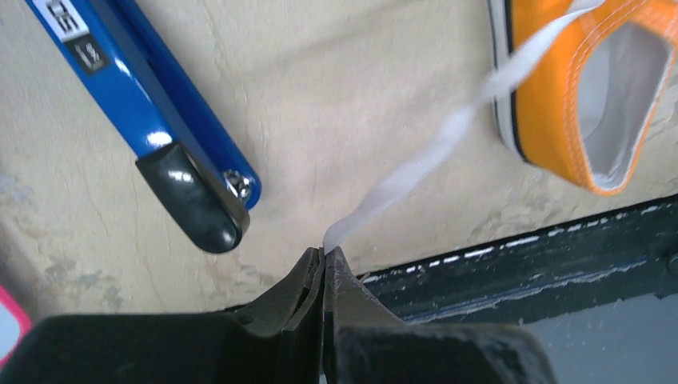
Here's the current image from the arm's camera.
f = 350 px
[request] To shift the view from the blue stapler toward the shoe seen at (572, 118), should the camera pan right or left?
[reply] Right
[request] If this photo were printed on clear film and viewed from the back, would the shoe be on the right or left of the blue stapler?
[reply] Left
